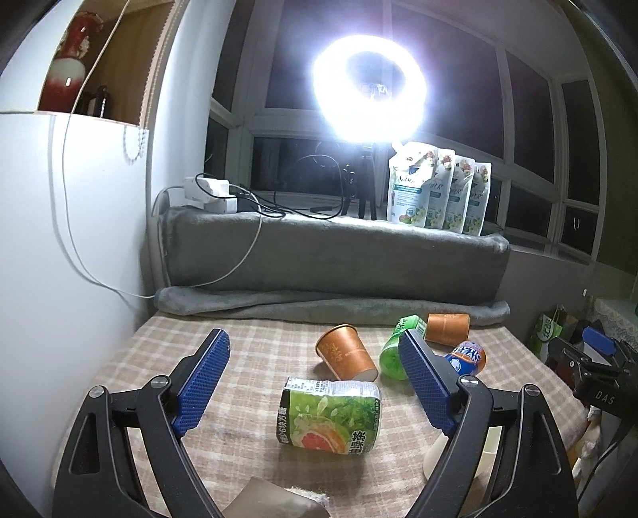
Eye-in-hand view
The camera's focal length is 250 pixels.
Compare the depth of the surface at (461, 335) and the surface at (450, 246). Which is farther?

the surface at (450, 246)

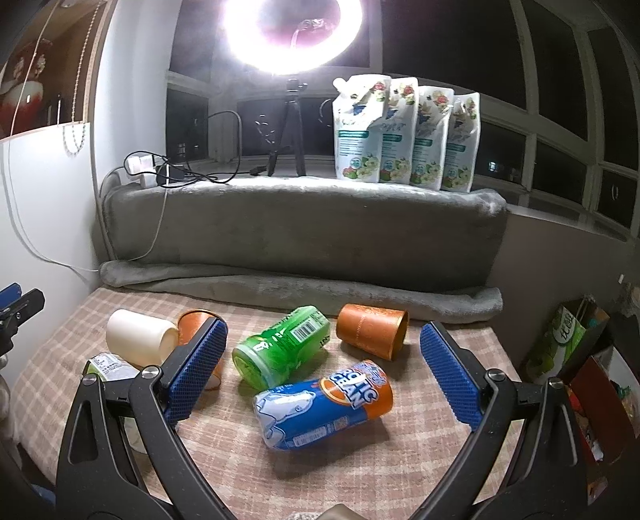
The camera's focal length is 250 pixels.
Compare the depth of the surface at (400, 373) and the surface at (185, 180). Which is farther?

the surface at (185, 180)

